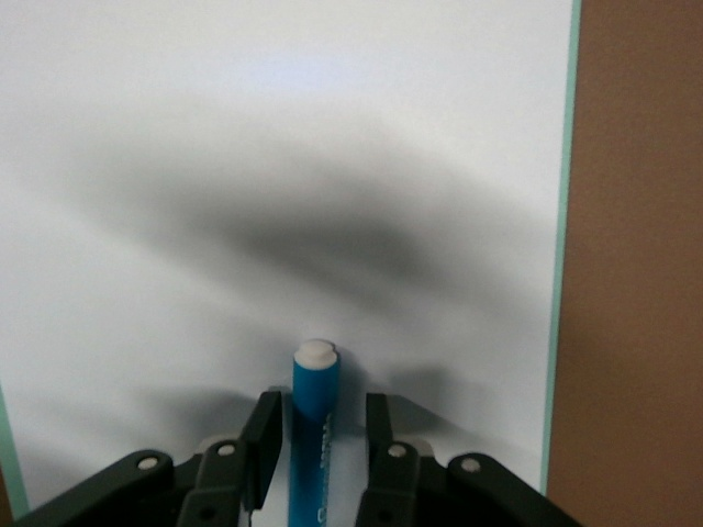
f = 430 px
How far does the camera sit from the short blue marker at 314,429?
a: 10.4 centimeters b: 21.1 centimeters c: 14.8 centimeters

c

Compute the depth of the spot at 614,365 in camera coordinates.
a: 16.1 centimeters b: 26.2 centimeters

a

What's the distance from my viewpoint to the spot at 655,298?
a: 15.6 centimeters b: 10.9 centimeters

a

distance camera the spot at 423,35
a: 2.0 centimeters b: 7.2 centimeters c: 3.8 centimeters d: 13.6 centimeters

d

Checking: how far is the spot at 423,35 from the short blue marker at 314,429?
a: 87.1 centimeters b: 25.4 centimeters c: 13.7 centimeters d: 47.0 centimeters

c

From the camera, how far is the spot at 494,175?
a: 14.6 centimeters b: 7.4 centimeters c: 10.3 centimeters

a

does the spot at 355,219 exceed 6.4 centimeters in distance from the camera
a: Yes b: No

a

